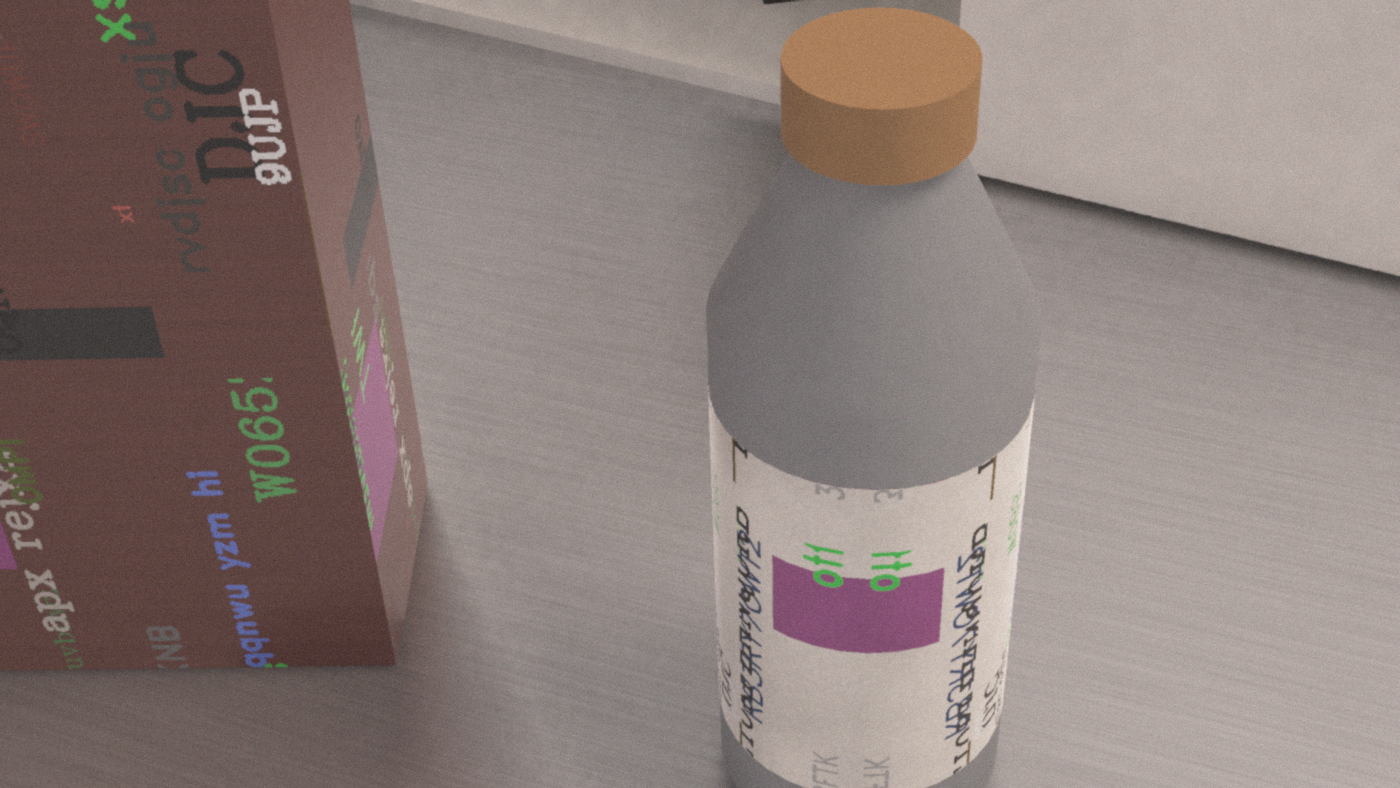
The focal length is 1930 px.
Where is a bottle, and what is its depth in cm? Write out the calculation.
Location: (869, 424)
Edges: (709, 398), (1033, 398)
Apparent size = 1033 - 709 = 324 px
Actual size ~ 5.3 cm
Distance from the camera = focal length * actual size / apparent size = 1930 * 5.3 / 324 = 31.6 cm
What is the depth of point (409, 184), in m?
0.545
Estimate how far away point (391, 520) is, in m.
0.402
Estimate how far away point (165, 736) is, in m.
0.392
